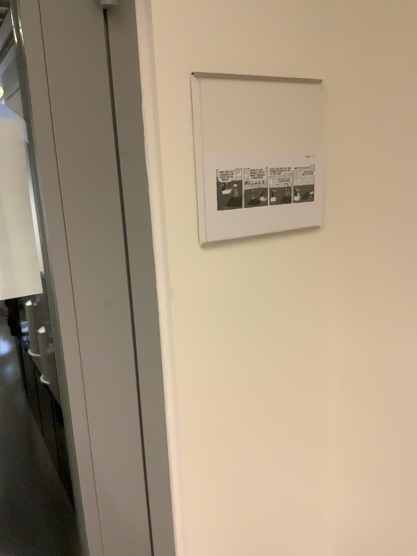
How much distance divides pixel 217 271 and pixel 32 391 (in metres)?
2.58

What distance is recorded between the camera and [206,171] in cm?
61

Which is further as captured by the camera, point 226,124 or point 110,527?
point 110,527

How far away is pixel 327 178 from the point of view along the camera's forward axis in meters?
0.73

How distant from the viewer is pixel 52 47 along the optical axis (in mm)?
506

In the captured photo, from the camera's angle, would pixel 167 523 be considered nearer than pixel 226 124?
No

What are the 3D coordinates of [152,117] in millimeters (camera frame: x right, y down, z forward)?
(-66, -184, 554)

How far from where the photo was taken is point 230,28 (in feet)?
1.94

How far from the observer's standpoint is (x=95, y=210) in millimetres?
568

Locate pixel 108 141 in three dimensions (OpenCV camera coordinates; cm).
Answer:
(-12, -16, 56)

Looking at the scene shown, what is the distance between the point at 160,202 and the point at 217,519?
507 millimetres

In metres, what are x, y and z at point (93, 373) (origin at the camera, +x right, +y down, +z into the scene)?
(-0.15, 0.13, 0.61)

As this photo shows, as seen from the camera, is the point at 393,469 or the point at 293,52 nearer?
the point at 293,52

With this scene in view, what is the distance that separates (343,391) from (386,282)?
22 cm

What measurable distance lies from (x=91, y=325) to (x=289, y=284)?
31cm

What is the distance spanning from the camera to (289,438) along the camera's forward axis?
784mm

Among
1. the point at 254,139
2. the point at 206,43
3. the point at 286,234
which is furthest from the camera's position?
the point at 286,234

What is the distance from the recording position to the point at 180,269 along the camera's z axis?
24.4 inches

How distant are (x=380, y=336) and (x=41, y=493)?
2256mm

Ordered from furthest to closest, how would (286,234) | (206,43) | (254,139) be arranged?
(286,234) → (254,139) → (206,43)

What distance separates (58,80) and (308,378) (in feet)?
1.89

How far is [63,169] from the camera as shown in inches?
21.3

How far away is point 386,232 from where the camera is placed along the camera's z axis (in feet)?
2.17
